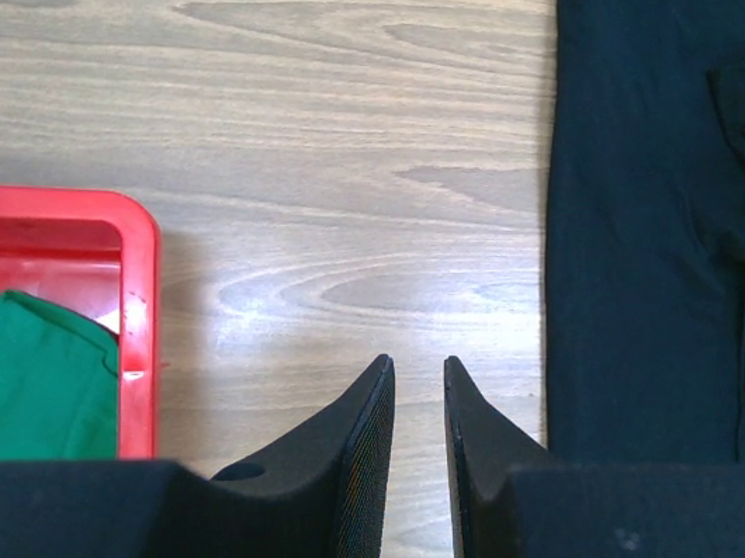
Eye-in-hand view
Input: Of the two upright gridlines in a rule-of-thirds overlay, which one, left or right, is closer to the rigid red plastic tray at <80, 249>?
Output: Left
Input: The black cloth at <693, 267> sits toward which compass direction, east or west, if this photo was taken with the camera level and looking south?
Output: West
